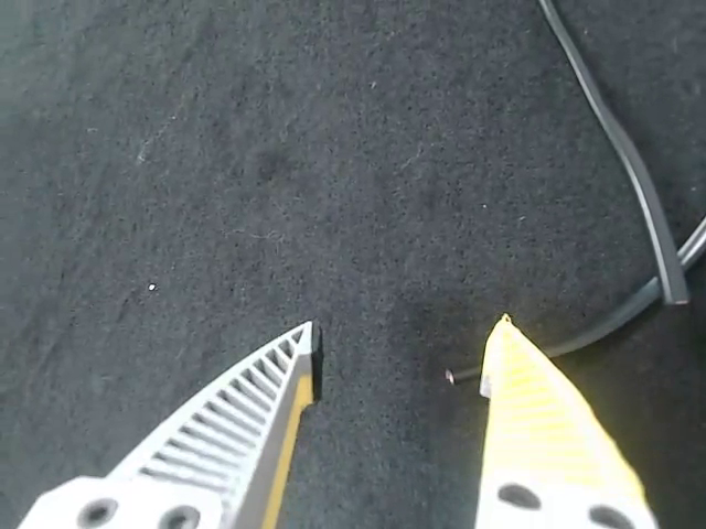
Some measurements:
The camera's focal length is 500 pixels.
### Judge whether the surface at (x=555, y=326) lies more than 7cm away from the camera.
yes

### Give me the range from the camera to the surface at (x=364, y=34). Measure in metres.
0.167m

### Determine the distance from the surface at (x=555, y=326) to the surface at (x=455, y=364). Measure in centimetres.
2.8cm

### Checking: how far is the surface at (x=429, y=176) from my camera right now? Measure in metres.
0.151m

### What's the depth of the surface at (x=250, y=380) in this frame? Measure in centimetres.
10.5cm

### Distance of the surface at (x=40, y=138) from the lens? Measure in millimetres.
211mm

